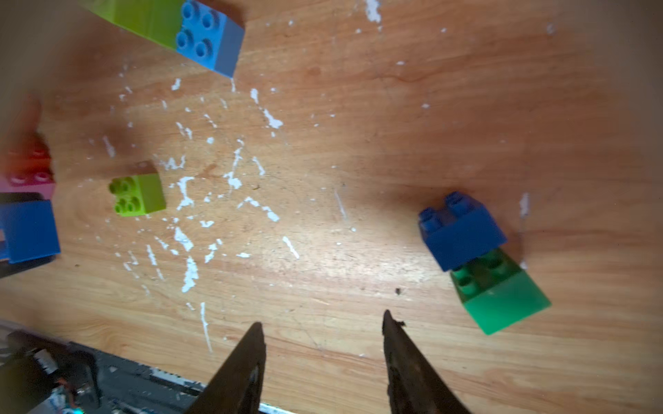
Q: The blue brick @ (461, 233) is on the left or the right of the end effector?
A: right
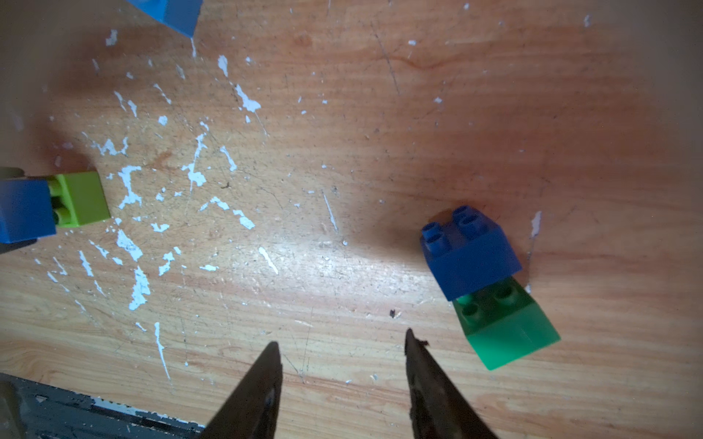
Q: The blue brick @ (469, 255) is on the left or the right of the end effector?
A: right
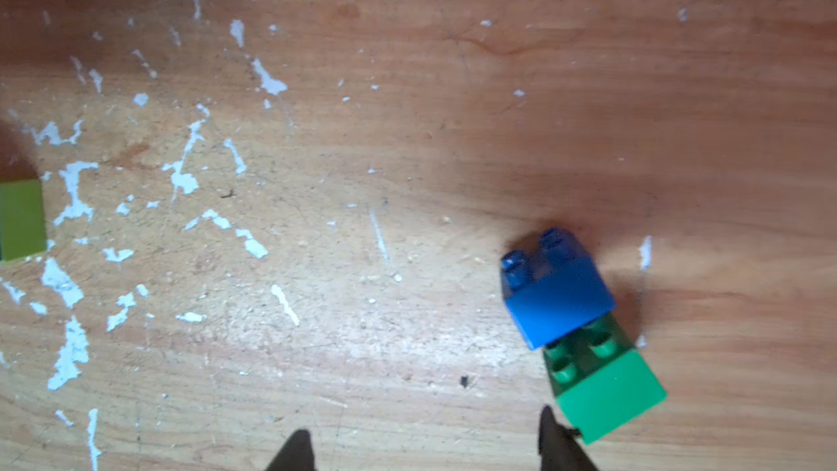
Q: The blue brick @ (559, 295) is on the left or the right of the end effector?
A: right
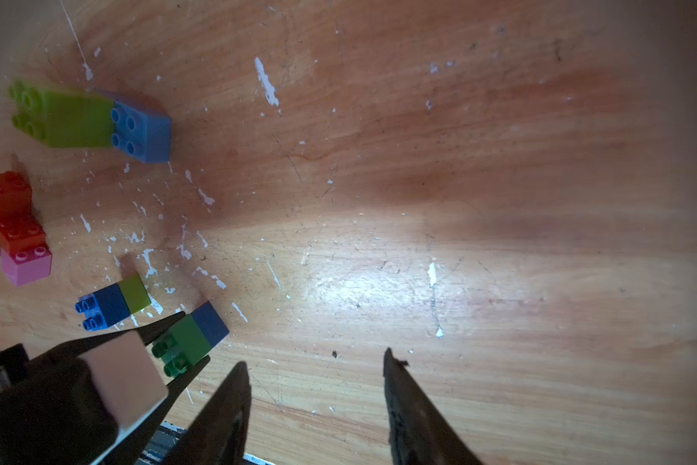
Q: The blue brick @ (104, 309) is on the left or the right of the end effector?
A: left
